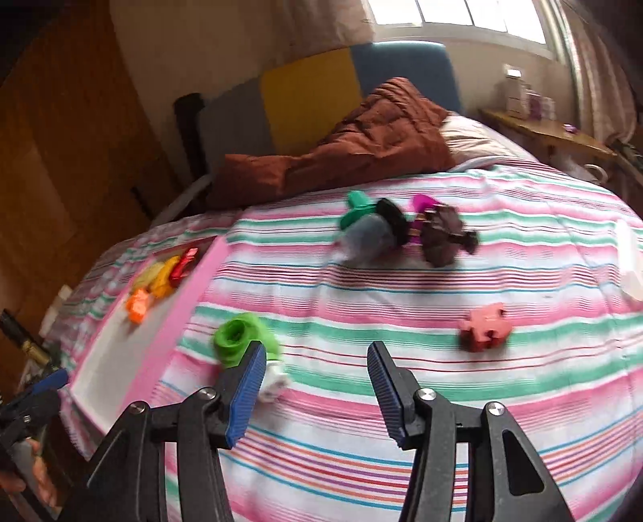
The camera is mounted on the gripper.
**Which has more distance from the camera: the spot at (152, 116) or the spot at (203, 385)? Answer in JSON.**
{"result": "spot at (152, 116)"}

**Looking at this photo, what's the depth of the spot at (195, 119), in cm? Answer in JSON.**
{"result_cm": 94.2}

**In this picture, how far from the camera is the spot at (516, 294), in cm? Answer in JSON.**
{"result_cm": 17.3}

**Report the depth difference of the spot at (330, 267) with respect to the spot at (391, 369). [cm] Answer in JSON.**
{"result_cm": 17.4}

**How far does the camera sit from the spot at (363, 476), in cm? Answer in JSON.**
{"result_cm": 11.6}

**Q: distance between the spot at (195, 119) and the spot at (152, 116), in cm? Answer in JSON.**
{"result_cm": 48.9}

